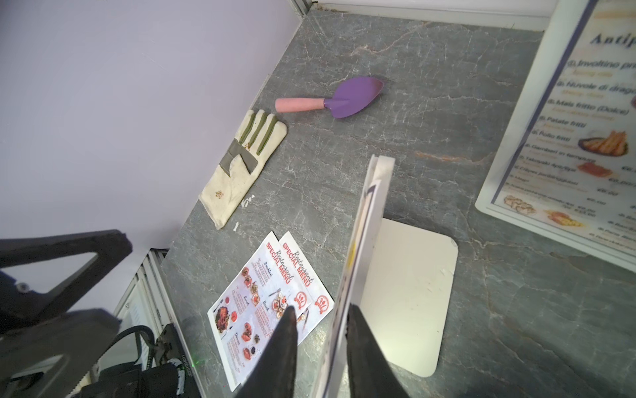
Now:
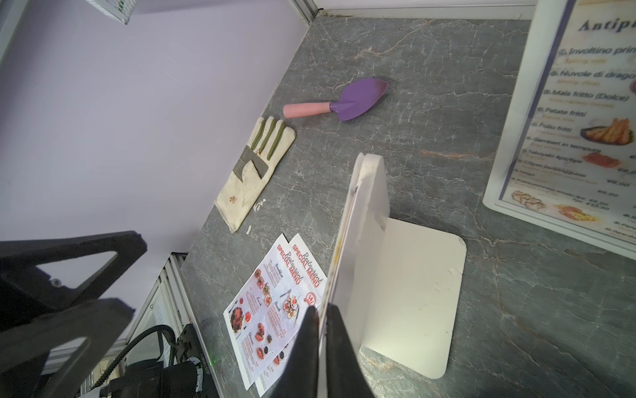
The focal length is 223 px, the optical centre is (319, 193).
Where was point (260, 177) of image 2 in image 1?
[249, 172]
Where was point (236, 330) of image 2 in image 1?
[221, 330]
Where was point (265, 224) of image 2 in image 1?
[254, 221]
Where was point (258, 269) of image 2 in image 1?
[246, 267]
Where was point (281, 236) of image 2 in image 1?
[271, 234]
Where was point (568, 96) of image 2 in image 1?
[571, 107]
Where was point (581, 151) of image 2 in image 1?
[576, 160]
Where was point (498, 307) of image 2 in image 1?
[486, 307]
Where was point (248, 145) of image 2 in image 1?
[237, 139]
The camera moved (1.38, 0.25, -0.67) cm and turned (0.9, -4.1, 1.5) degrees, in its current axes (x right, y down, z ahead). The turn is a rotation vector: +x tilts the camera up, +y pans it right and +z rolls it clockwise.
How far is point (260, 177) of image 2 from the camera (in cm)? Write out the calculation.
In image 1: (249, 172)
Lens distortion: small
Corrected for the turn = (249, 172) rotated by (-0.9, 4.1, -1.5) degrees = (266, 177)
Shift in x = 266 - 260 = 6 px, too small to triangulate
Estimated depth ≈ 48.7 cm
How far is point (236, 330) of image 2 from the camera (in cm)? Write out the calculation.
In image 1: (221, 330)
Lens distortion: small, but non-square pixels can throw off triangulation
Estimated depth ≈ 42.2 cm
